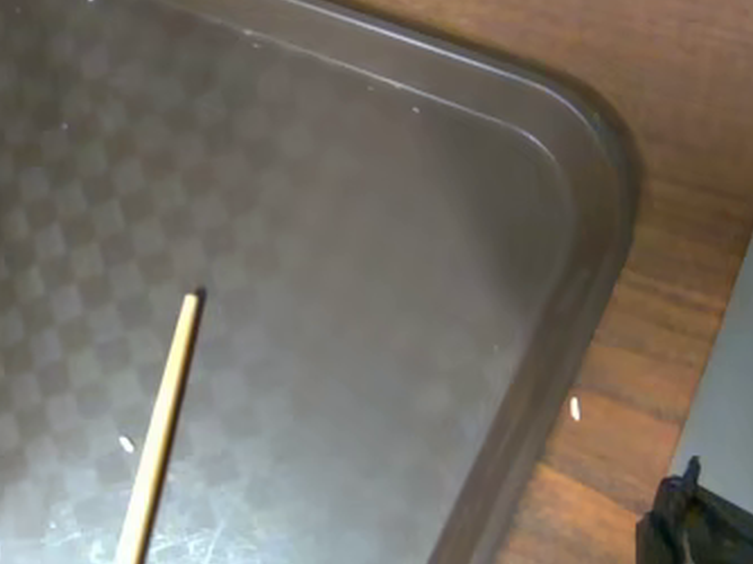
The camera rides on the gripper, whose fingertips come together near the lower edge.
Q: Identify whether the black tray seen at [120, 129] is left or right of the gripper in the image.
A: left
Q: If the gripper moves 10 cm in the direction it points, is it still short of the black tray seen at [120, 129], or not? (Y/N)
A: Y
